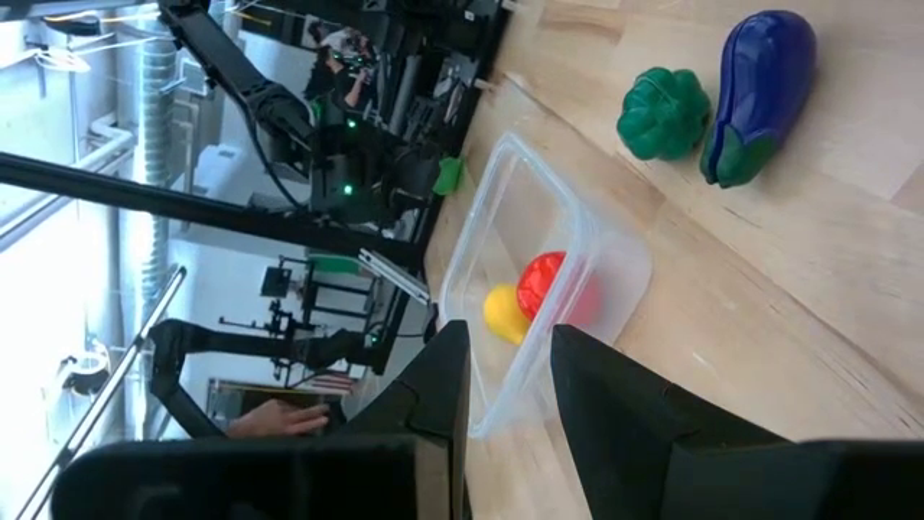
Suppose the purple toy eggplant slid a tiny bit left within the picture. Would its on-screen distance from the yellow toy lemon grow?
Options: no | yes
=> no
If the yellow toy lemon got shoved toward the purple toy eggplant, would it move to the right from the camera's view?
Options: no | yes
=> yes
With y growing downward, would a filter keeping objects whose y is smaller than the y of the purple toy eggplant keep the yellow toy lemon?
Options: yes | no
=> no
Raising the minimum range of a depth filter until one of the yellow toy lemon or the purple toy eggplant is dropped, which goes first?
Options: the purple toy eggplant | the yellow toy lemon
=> the purple toy eggplant
